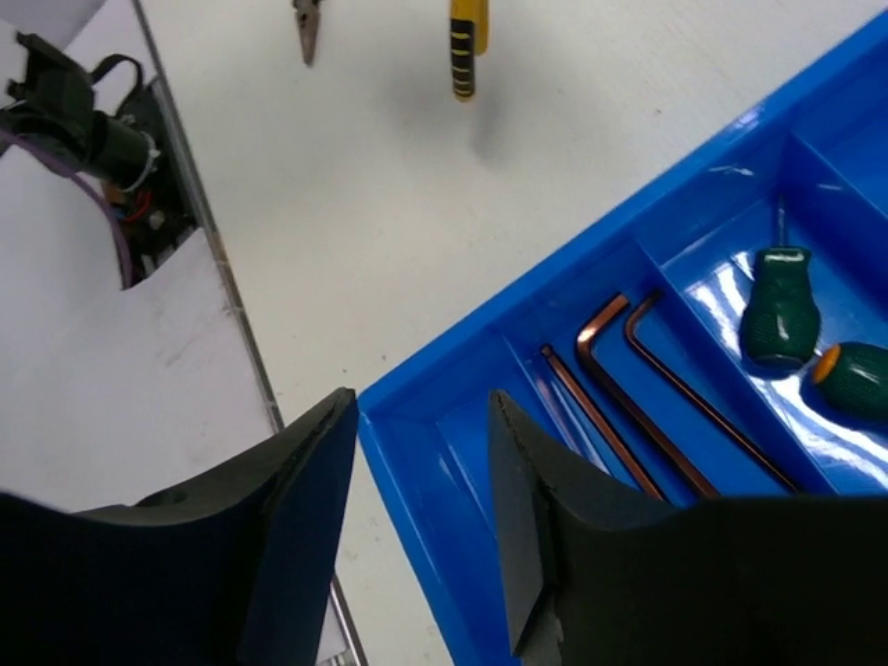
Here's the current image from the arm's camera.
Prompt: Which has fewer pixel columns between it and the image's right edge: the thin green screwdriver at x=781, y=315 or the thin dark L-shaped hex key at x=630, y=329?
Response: the thin green screwdriver

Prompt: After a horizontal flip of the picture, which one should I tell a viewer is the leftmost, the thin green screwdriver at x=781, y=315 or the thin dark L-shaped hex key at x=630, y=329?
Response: the thin green screwdriver

